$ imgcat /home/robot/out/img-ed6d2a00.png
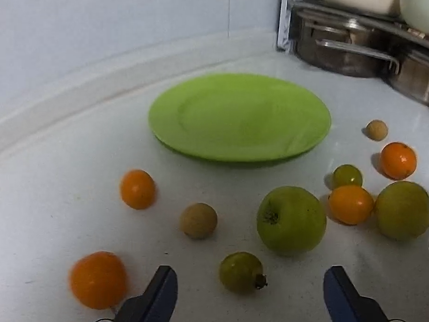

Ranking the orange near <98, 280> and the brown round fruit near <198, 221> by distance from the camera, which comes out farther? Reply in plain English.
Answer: The brown round fruit is further away.
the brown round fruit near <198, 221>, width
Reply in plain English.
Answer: 0.028 metres
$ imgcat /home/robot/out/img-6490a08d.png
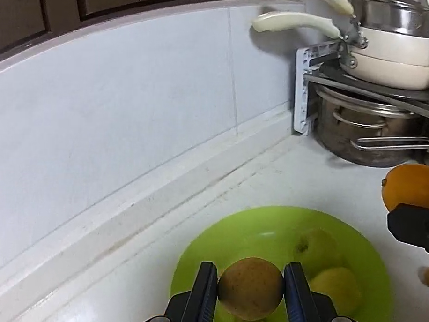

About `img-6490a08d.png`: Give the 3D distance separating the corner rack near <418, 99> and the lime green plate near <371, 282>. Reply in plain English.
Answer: I get 0.271 metres.
